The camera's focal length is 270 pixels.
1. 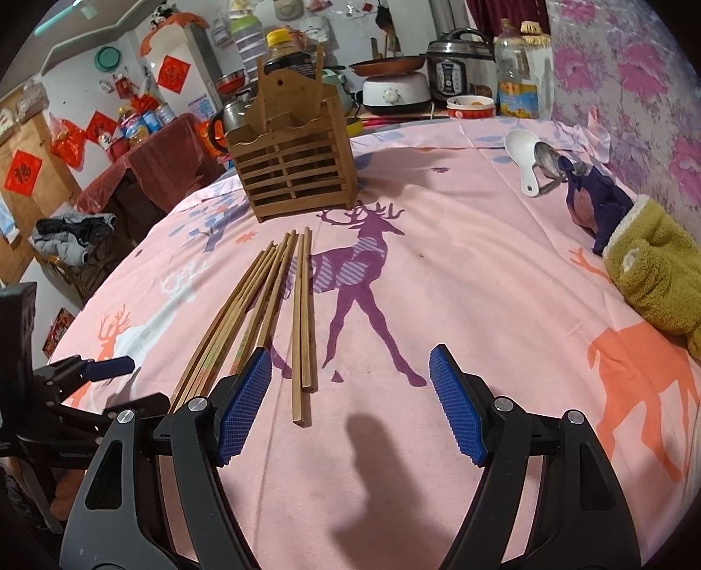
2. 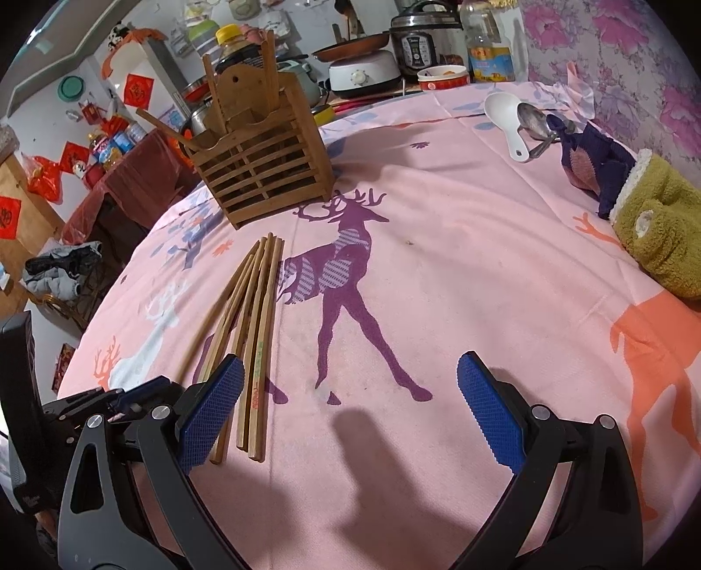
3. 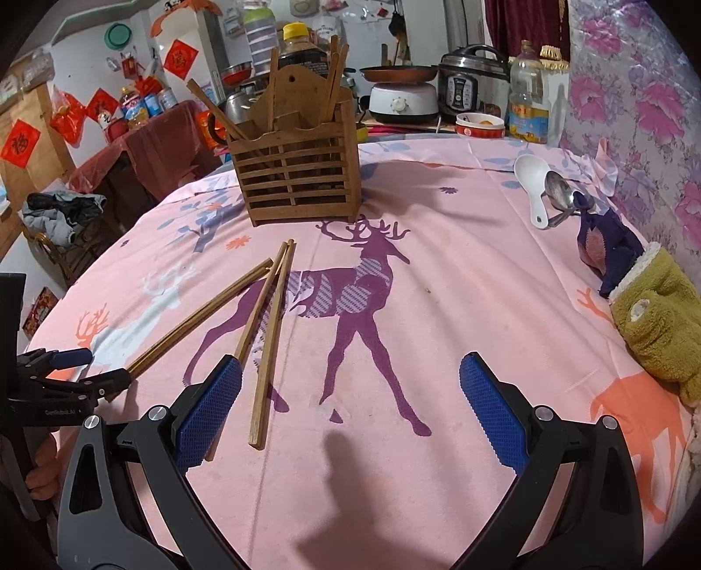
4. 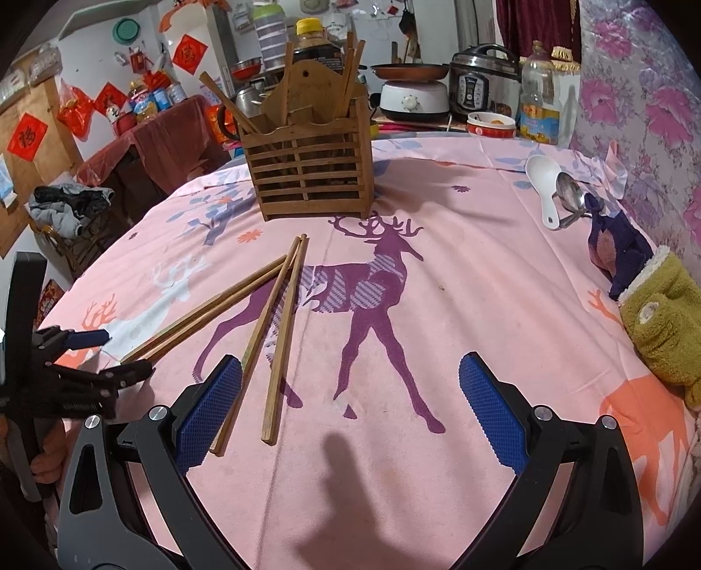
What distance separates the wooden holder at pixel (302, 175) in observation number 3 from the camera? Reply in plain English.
About 288 mm from the camera.
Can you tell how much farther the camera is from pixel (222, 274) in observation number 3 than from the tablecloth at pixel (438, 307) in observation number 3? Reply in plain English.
Close to 73 mm.
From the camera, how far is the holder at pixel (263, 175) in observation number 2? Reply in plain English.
The holder at pixel (263, 175) in observation number 2 sits about 281 mm away.
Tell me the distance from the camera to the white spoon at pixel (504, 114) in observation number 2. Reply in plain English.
Close to 295 mm.
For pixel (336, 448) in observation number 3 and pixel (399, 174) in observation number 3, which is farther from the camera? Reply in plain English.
Farther: pixel (399, 174) in observation number 3
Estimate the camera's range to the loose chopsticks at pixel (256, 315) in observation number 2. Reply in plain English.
It's about 201 mm away.
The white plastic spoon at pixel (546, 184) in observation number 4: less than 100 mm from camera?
No
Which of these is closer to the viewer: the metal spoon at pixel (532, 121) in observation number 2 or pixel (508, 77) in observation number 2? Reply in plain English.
That would be the metal spoon at pixel (532, 121) in observation number 2.
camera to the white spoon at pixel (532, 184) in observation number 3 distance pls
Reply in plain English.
321 mm, roughly.
